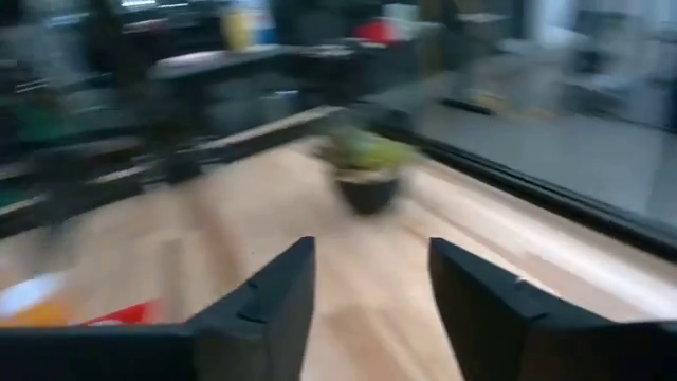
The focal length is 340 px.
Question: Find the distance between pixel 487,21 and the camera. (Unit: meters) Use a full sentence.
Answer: Looking through the camera, pixel 487,21 is about 3.355 m away.

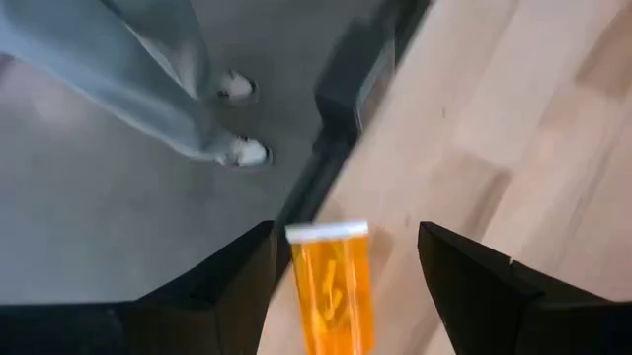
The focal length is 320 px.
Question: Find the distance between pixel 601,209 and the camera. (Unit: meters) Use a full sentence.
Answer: Looking through the camera, pixel 601,209 is about 0.184 m away.

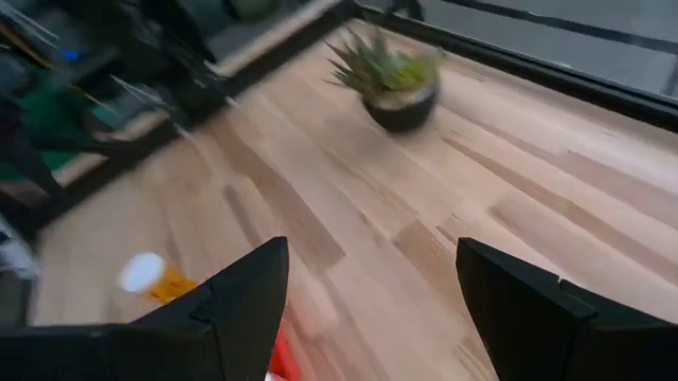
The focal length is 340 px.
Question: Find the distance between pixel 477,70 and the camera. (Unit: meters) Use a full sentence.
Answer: Looking through the camera, pixel 477,70 is about 0.483 m away.

